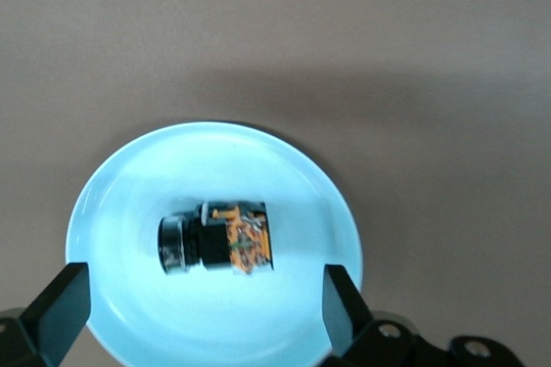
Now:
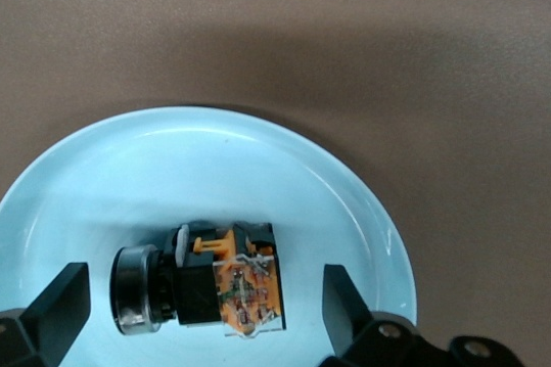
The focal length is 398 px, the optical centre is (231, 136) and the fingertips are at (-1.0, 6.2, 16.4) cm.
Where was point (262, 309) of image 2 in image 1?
[257, 255]
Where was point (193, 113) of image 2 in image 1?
[212, 127]
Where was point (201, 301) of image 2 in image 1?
[218, 250]
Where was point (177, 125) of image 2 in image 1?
[201, 134]
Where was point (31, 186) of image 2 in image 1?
[105, 174]
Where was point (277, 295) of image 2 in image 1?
[267, 246]
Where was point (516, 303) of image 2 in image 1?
[438, 261]
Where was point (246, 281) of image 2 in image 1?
[247, 236]
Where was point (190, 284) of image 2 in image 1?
[210, 238]
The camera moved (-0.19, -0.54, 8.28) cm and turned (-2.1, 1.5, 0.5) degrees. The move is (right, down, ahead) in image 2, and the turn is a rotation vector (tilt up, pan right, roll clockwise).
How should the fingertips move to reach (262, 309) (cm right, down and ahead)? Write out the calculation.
In image 1: (257, 255)
Lens distortion: small
Corrected for the turn = (257, 255) rotated by (2.1, -1.5, -0.5) degrees = (247, 239)
Parallax in y = 239 - 309 = -70 px
Pixels from centre = 239 - 136 = 103 px
Depth = (focal length * move down - pixels from centre * move ahead) / parallax = (398 * (-0.54) - 103 * 8.28) / (-70) = (-214.92 - 852.84) / (-70) = -1067.76 / (-70) = 15.3 cm
Right of the camera = (x - centre x) * depth / focal length = (262 - 231) * 15.3 / 398 = 1.2 cm
Down from the camera = (y - centre y) * depth / focal length = (309 - 136) * 15.3 / 398 = 6.7 cm
From the fingertips = (right, down, depth) - fingertips = (1.2, 6.7, 15.3) - (-1.0, 6.2, 16.4) = (2.2, 0.5, -1.1) cm
Between the fingers? maybe
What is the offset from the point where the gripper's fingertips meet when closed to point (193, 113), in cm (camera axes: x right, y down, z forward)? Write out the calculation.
In image 1: (212, 127)
Lens distortion: small
Corrected for the turn = (212, 127) rotated by (2.1, -1.5, -0.5) degrees = (201, 113)
Parallax in x = 201 - 193 = 8 px, too small to triangulate
Estimated depth ~ 15.4 cm
Right of the camera = (x - centre x) * depth / focal length = (193 - 231) * 15.4 / 398 = -1.5 cm
Down from the camera = (y - centre y) * depth / focal length = (113 - 136) * 15.4 / 398 = -0.9 cm
From the fingertips = (right, down, depth) - fingertips = (-1.5, -0.9, 15.4) - (-1.0, 6.2, 16.4) = (-0.5, -7.1, -1.0) cm
Between the fingers? no
